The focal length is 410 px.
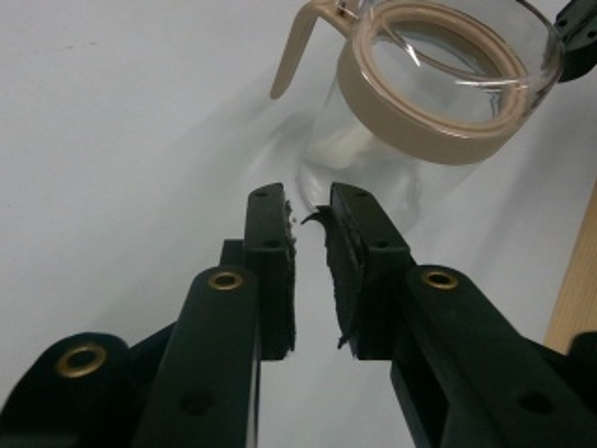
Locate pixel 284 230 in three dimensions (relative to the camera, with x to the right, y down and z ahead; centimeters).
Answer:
(-0.3, 0.1, 8.9)

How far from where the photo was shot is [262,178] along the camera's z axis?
0.763 ft

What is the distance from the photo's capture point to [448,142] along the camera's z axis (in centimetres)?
15.3

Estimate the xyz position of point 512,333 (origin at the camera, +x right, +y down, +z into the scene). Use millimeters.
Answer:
(32, 17, 63)

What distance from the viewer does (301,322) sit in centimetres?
19.8

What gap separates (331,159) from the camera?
0.645 feet

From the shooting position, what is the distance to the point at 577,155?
311 millimetres

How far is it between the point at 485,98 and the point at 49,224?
20.2 cm

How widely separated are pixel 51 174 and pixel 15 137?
0.101ft

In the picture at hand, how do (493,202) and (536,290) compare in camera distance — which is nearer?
(536,290)

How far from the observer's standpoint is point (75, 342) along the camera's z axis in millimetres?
61

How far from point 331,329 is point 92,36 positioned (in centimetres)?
23.3

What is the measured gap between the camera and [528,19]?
182 mm

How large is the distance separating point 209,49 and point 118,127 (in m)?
0.090

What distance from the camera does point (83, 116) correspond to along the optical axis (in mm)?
222

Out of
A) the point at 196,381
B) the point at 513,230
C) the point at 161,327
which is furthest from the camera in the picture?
the point at 513,230

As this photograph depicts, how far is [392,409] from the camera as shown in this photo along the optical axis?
0.187 m

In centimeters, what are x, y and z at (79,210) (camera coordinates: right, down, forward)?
(-10.9, -0.7, 19.6)

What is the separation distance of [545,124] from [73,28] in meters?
0.346

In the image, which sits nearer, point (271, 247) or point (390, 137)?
point (271, 247)

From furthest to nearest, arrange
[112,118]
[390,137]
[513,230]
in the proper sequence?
[513,230], [112,118], [390,137]

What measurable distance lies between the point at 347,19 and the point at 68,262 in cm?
16.7

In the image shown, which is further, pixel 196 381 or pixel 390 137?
pixel 390 137
